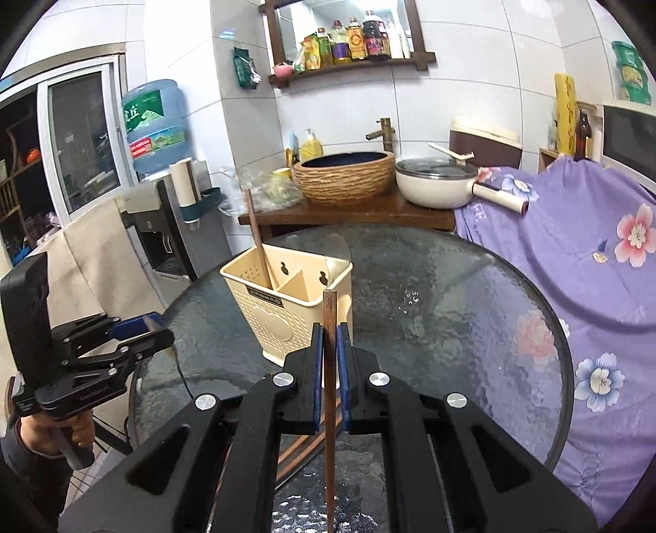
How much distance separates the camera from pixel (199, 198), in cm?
83.6 cm

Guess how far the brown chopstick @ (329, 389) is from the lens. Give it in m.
0.114 m

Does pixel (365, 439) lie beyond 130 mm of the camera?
Yep

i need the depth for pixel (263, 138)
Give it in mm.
1052 mm

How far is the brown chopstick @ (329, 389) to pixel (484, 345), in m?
0.304 m

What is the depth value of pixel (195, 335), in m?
0.412 m

